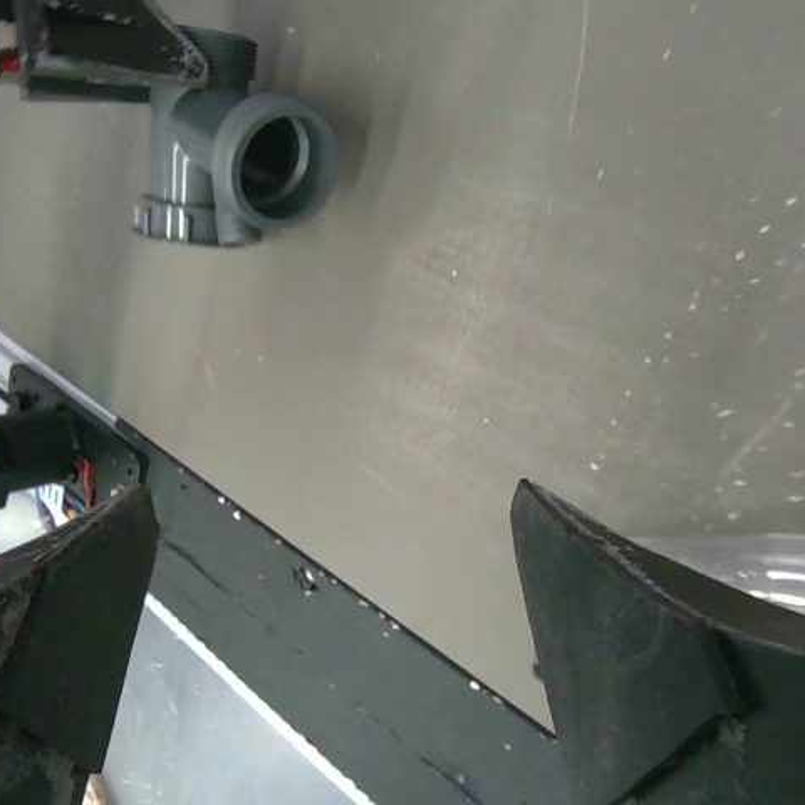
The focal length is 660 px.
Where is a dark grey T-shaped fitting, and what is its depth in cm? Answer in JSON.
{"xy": [230, 133], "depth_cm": 30.4}
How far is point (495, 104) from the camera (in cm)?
29.5
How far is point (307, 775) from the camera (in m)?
0.43
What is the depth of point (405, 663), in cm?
36.9
